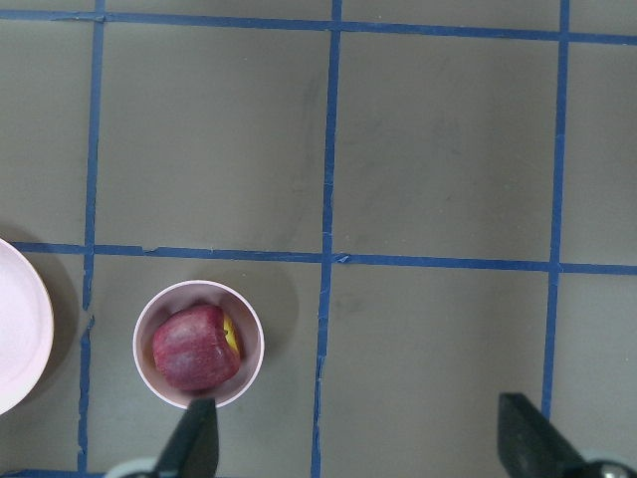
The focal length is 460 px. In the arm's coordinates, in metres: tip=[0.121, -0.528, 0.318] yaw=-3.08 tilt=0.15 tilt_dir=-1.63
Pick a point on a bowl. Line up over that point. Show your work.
Bowl: pixel (180, 296)
Spot straight below the gripper: (330, 309)
Gap right in the image ≈ -0.145 m
Gap up in the image ≈ 0.019 m
Image right, in the arm's axes = (cos(yaw), sin(yaw)) = (cos(-3.08), sin(-3.08)) = (-0.998, -0.062)
Image up, in the arm's axes = (-sin(yaw), cos(yaw)) = (0.062, -0.998)
Move = gap right * image right + gap up * image up = -0.145 * (-0.998, -0.062) + 0.019 * (0.062, -0.998) = (0.146, -0.010) m
Goal = tip + move = (0.121, -0.528) + (0.146, -0.010) = (0.267, -0.538) m
Distance to move = sqrt(0.146^2 + (-0.010)^2) = 0.146 m
Lined up already (within 0.02 m)? 0.146 >= 0.02, so no
